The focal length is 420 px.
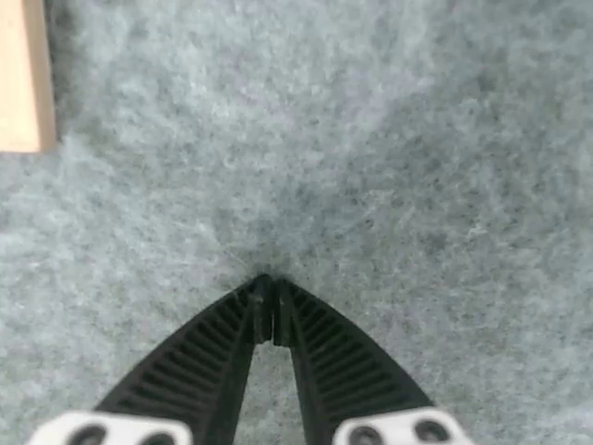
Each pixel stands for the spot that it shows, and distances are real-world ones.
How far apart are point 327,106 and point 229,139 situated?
26 millimetres

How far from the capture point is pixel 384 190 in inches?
4.38

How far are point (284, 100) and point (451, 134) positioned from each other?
1.70 inches

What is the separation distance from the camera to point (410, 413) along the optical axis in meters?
0.079

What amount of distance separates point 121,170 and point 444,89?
0.276ft

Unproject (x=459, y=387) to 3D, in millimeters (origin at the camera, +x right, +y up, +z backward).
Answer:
(52, -52, -130)

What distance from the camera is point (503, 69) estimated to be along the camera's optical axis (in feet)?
0.340

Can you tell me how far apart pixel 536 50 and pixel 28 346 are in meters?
0.157

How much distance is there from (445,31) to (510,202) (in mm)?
47

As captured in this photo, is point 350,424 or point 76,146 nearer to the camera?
point 350,424

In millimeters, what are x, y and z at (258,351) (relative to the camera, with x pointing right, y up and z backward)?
(-10, -39, -124)

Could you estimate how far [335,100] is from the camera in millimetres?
105

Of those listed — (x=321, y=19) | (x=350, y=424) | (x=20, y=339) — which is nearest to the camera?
(x=350, y=424)

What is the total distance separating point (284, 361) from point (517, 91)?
0.096 m

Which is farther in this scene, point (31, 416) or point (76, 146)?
point (31, 416)

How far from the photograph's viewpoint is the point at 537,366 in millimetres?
127

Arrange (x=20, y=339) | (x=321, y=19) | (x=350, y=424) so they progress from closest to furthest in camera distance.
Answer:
(x=350, y=424) < (x=321, y=19) < (x=20, y=339)

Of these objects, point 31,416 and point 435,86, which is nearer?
point 435,86

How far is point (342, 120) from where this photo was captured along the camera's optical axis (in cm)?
10.7

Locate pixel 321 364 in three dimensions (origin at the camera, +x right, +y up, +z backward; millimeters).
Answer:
(6, -32, -92)

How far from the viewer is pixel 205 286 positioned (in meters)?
0.118

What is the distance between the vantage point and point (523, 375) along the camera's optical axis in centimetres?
12.8

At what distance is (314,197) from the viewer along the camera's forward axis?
0.112 metres
